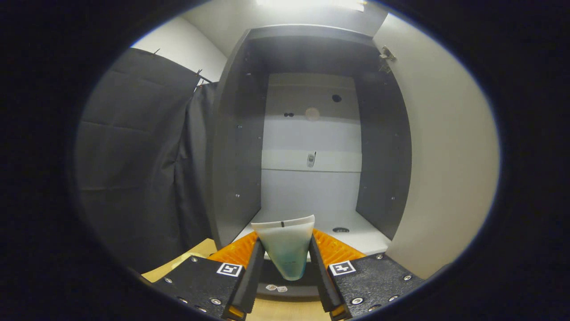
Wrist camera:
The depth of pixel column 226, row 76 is 20.1 centimeters.
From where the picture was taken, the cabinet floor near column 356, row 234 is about 28.4 centimeters away.
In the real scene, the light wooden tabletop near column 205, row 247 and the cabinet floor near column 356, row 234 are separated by 69.8 centimeters, point to point.
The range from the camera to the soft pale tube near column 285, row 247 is 11.2 centimeters.
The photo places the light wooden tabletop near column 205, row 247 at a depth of 54.1 centimeters.
